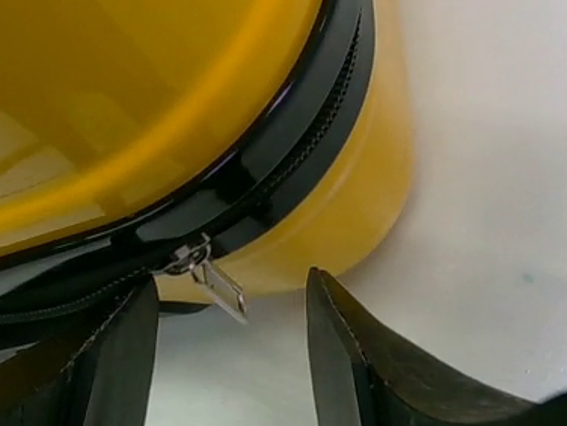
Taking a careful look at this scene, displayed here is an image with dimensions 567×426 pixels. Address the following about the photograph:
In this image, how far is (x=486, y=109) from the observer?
255mm

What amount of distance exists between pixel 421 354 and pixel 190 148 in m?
0.052

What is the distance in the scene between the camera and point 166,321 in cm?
27.9

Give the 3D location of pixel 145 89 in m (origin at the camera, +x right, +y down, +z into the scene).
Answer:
(-0.023, -0.020, 0.094)

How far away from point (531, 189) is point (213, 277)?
0.484 ft

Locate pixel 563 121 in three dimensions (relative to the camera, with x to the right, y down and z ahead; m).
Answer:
(0.112, -0.037, 0.242)

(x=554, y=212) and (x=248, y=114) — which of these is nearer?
(x=248, y=114)

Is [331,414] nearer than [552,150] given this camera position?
Yes

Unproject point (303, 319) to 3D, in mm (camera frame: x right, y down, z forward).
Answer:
(8, 45, 252)

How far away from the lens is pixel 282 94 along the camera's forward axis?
0.357 feet

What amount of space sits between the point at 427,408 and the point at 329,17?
73 millimetres

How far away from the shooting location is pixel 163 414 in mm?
262

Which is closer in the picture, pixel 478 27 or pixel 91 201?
pixel 91 201

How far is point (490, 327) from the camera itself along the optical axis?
0.225m

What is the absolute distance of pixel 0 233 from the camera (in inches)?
4.57

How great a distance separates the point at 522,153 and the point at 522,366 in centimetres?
8.5

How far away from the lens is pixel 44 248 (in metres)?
0.123

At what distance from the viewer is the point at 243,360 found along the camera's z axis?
256 mm

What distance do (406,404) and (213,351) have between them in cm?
20.4

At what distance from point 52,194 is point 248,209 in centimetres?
4.0

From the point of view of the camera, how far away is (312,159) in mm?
129
